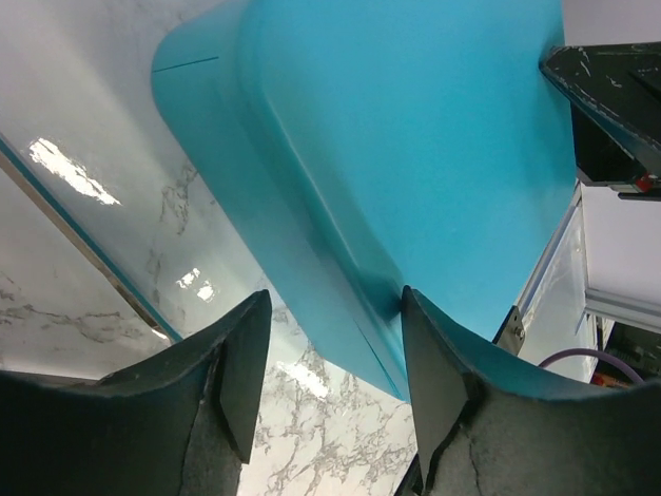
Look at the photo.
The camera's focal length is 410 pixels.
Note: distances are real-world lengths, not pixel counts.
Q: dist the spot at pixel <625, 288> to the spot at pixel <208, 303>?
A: 66.7 centimeters
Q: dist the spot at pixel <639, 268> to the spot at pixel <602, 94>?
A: 50.2 centimeters
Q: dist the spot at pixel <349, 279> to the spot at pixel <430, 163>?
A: 5.4 centimeters
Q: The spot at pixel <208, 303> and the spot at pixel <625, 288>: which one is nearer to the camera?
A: That's the spot at pixel <208, 303>.
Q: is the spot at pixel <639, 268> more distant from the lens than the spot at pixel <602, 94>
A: Yes
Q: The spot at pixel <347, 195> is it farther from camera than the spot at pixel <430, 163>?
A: No
